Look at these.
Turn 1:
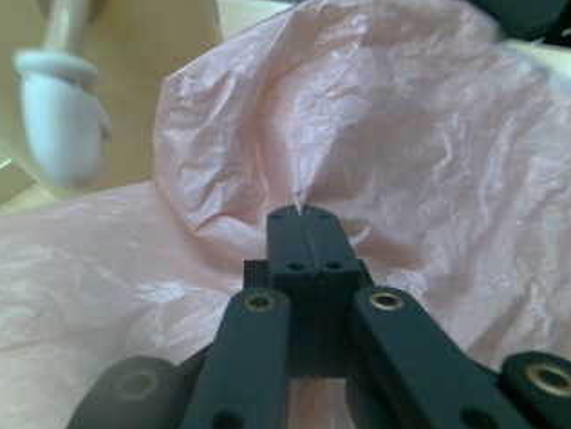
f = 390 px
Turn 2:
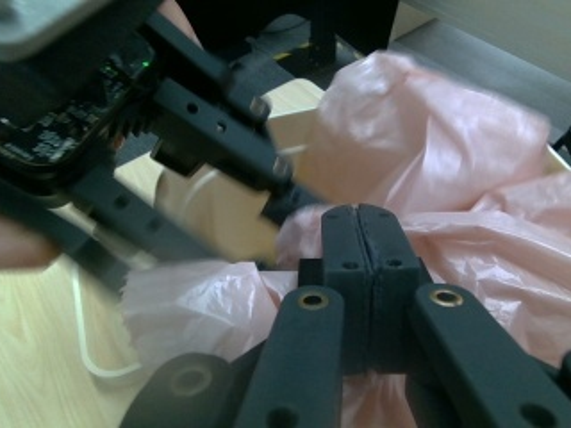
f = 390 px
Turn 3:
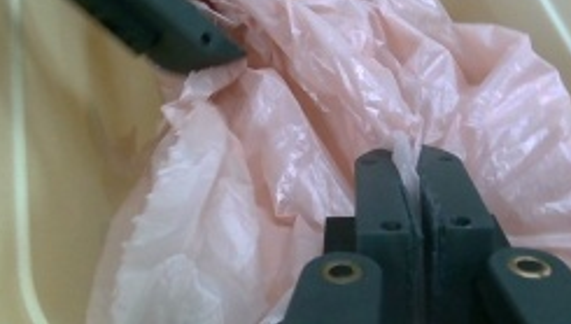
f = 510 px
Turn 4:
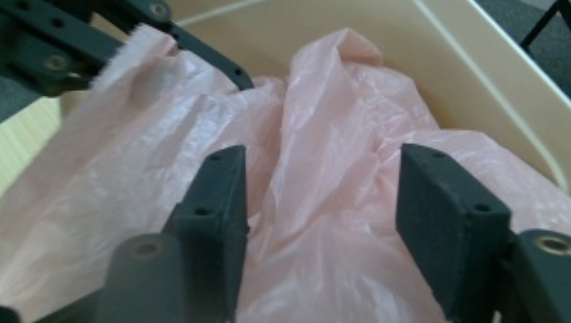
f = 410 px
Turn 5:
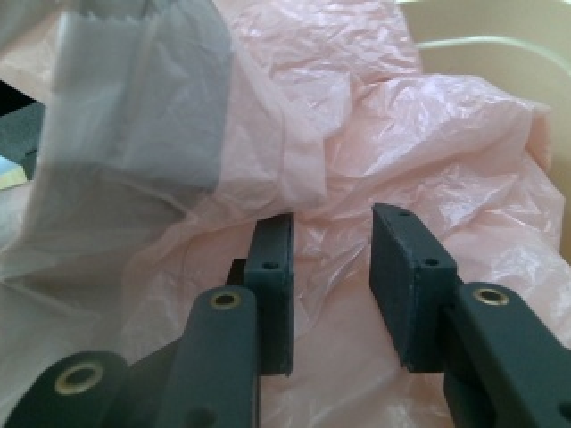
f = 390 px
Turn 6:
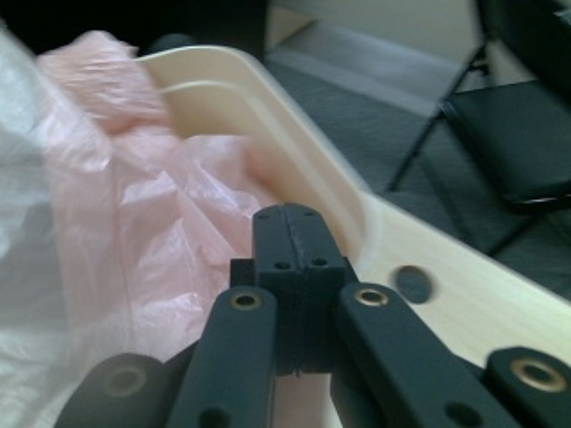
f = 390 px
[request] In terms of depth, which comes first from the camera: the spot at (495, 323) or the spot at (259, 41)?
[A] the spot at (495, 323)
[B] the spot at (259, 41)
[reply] [A] the spot at (495, 323)
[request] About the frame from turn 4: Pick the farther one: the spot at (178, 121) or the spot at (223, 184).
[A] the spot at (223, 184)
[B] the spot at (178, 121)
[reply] [B] the spot at (178, 121)
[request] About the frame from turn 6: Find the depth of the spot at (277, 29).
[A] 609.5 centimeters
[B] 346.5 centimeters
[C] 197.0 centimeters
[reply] [C] 197.0 centimeters
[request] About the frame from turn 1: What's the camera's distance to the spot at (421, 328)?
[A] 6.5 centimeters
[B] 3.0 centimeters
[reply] [A] 6.5 centimeters
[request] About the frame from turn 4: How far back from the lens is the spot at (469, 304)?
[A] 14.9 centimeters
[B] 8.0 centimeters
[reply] [B] 8.0 centimeters
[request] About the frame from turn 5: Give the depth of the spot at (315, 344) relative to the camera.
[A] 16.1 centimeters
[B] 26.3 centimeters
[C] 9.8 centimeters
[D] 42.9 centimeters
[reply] [C] 9.8 centimeters
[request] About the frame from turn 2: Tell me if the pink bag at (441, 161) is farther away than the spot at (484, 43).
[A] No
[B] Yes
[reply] [A] No
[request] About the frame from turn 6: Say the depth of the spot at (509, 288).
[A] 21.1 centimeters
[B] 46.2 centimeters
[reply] [B] 46.2 centimeters
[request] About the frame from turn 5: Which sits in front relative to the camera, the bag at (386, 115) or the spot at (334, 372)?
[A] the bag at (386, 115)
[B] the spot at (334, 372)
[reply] [B] the spot at (334, 372)
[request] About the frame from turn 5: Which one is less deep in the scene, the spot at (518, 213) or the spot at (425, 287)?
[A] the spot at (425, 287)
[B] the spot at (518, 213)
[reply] [A] the spot at (425, 287)
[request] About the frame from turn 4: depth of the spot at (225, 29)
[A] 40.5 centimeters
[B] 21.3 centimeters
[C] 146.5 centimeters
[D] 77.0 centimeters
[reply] [B] 21.3 centimeters
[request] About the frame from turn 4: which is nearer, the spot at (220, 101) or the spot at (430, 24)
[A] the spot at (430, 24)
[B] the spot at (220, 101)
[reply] [B] the spot at (220, 101)
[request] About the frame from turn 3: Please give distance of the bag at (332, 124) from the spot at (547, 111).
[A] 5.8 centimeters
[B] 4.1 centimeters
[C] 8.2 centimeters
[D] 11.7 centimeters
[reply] [A] 5.8 centimeters
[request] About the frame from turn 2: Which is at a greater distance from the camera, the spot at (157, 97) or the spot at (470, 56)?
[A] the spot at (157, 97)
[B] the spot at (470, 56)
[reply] [B] the spot at (470, 56)
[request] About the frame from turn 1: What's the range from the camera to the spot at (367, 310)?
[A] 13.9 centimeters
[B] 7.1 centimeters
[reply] [B] 7.1 centimeters
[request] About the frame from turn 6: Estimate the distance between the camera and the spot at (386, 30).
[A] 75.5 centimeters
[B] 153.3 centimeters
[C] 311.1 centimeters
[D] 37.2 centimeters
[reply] [B] 153.3 centimeters
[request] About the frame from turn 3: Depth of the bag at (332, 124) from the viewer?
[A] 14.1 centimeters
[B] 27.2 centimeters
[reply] [A] 14.1 centimeters
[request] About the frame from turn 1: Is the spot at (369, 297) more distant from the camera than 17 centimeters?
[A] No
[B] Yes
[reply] [A] No
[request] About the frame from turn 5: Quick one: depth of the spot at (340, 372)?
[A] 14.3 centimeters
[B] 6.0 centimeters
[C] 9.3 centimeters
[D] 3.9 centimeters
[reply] [C] 9.3 centimeters
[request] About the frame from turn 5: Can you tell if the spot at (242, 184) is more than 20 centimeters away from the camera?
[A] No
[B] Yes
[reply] [A] No
